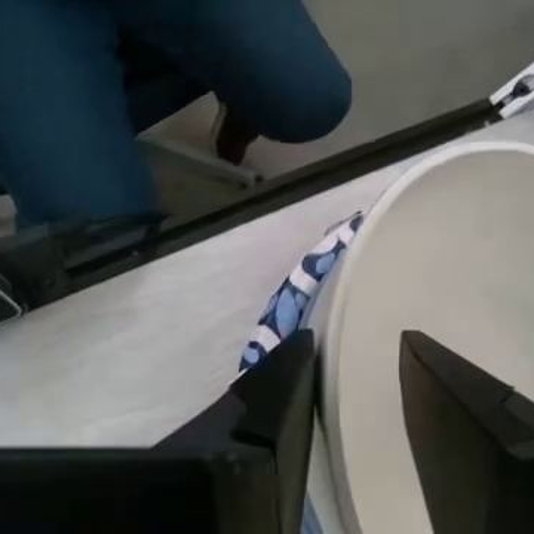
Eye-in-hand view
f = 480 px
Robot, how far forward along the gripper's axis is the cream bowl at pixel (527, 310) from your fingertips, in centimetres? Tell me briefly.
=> 6.1 cm.
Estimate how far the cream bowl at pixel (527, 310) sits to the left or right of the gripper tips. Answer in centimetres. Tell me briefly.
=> Something like 6.8 cm right.
